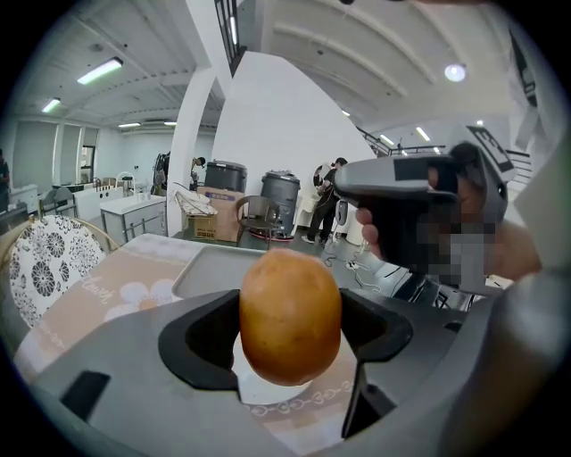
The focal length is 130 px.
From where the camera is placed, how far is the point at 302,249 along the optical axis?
6.699ft

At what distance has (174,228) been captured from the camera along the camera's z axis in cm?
158.0

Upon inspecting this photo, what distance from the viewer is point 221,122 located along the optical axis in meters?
1.914

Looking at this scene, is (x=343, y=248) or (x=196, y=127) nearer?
(x=196, y=127)

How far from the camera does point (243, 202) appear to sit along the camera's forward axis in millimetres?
1596

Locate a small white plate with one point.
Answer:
(263,389)

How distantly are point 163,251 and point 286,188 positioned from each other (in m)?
1.683

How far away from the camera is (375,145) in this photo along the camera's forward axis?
434.2 cm

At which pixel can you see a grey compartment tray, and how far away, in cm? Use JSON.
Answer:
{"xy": [210, 269], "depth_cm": 31.1}

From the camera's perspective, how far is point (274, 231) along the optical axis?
2076 millimetres

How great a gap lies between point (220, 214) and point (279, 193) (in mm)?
837

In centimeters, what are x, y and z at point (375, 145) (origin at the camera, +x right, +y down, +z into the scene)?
(351.9, -329.1, 440.1)

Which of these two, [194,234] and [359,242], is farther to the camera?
[359,242]

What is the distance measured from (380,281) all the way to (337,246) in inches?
41.70

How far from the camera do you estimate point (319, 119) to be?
2.215 metres

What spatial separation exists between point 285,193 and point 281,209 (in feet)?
0.778

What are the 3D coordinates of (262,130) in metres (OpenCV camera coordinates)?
(-0.453, -1.746, 2.111)

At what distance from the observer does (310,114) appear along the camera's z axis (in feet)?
7.057

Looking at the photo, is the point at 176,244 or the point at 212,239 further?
the point at 212,239
